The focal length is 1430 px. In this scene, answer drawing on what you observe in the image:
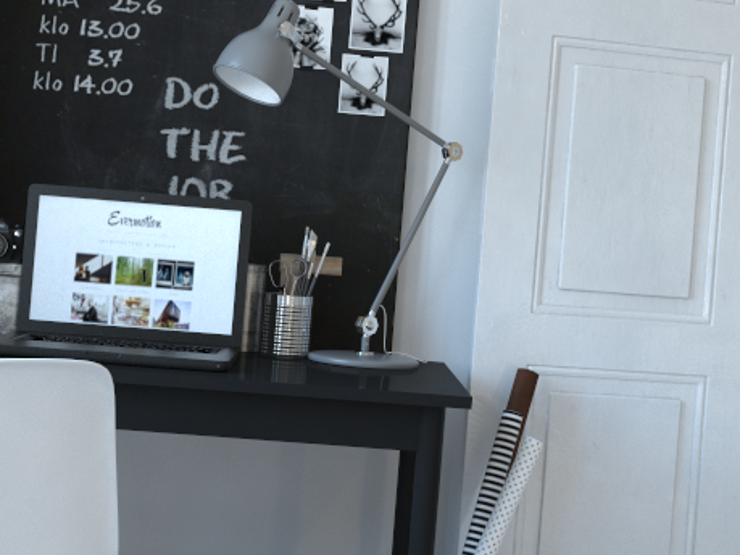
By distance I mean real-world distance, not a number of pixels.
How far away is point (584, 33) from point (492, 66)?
0.22 metres

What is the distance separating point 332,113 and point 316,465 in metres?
0.79

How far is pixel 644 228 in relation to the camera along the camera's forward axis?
10.3 ft

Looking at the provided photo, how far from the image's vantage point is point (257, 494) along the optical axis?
326 centimetres

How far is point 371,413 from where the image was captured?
2.54m

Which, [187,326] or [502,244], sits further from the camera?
[502,244]

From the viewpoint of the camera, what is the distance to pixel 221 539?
10.7ft

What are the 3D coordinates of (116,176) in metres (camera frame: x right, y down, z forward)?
(-0.56, -0.22, 3.17)

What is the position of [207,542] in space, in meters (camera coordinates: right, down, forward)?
(-0.37, 0.60, 3.26)

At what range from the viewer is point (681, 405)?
3184 millimetres

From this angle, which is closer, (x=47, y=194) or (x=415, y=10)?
(x=47, y=194)

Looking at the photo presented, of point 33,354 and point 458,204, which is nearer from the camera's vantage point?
point 33,354

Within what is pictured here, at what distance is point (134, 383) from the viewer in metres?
2.47

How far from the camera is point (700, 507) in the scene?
10.5 feet

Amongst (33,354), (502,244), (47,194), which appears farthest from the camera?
(502,244)

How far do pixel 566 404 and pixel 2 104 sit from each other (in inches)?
55.4

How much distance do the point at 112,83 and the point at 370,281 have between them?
2.37 feet

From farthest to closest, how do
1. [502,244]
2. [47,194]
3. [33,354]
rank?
[502,244] → [47,194] → [33,354]

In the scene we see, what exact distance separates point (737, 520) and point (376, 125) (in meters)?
1.20

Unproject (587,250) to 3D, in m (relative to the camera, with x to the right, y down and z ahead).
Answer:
(0.48, -0.06, 3.12)

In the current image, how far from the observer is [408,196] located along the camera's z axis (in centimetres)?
325

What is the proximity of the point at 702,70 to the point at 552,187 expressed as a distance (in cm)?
44

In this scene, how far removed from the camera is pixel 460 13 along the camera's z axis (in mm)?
3237
